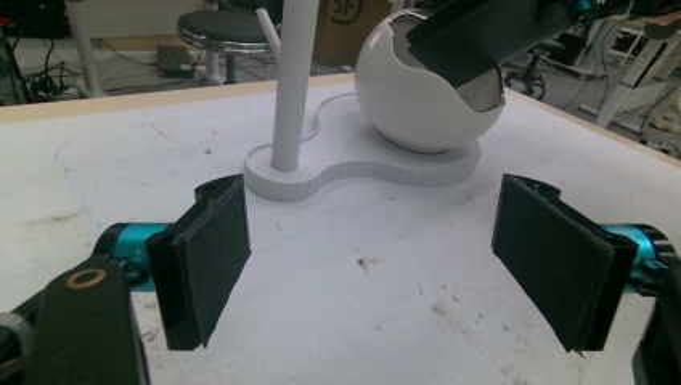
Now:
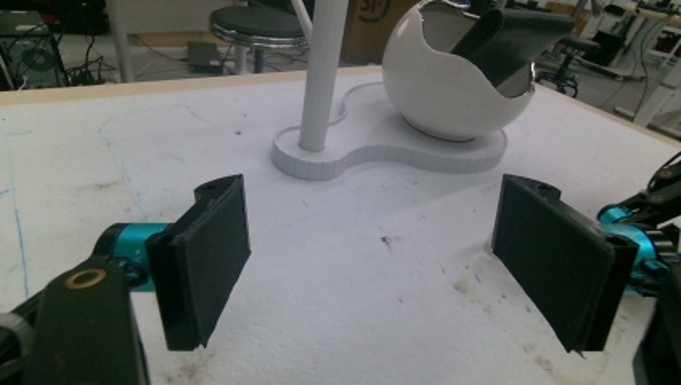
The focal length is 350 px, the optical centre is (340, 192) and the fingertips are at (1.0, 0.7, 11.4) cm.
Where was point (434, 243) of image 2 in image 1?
[411, 262]
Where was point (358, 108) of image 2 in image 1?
[332, 121]
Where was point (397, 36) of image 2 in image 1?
[369, 48]
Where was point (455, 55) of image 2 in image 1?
[426, 71]
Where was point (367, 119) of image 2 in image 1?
[340, 133]
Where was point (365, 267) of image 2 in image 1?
[342, 293]
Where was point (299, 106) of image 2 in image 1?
[270, 122]
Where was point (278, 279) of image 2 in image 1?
[253, 313]
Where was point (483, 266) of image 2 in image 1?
[460, 285]
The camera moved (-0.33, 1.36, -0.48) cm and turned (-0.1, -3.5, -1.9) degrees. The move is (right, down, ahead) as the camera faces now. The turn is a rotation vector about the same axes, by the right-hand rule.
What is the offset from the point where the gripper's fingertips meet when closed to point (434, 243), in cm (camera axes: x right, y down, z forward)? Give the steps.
Same point in image 1: (411, 262)
Lens distortion: small
With the camera's turn undone = (411, 262) rotated by (0.1, 3.5, 1.9) degrees = (431, 265)
Parallax in y = 265 - 243 = 22 px
Pixels from centre = 265 - 192 = 73 px
Depth = (focal length · move down - pixels from centre · move ahead) / parallax = (350 · 1.36 - 73 · (-0.48)) / 22 = (476 - (-35.04)) / 22 = 511.04 / 22 = 23.2 cm
Right of the camera = (x - centre x) · depth / focal length = (434 - 340) · 23.2 / 350 = 6.2 cm
Down from the camera = (y - centre y) · depth / focal length = (243 - 192) · 23.2 / 350 = 3.4 cm
From the fingertips = (right, down, depth) - fingertips = (6.2, 3.4, 23.2) - (1.0, 0.7, 11.4) = (5.2, 2.7, 11.8) cm
Between the fingers? no
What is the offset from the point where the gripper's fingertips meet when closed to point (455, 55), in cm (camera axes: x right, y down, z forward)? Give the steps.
Same point in image 1: (426, 71)
Lens distortion: small
With the camera's turn undone = (426, 71) rotated by (0.1, 3.5, 1.9) degrees = (453, 72)
Parallax in y = 72 - 55 = 17 px
Pixels from centre = 72 - 192 = -120 px
Depth = (focal length · move down - pixels from centre · move ahead) / parallax = (350 · 1.36 - (-120) · (-0.48)) / 17 = (476 - 57.6) / 17 = 418.4 / 17 = 24.6 cm
Right of the camera = (x - centre x) · depth / focal length = (455 - 340) · 24.6 / 350 = 8.1 cm
Down from the camera = (y - centre y) · depth / focal length = (55 - 192) · 24.6 / 350 = -9.6 cm
From the fingertips = (right, down, depth) - fingertips = (8.1, -9.6, 24.6) - (1.0, 0.7, 11.4) = (7.1, -10.3, 13.2) cm
Between the fingers? no
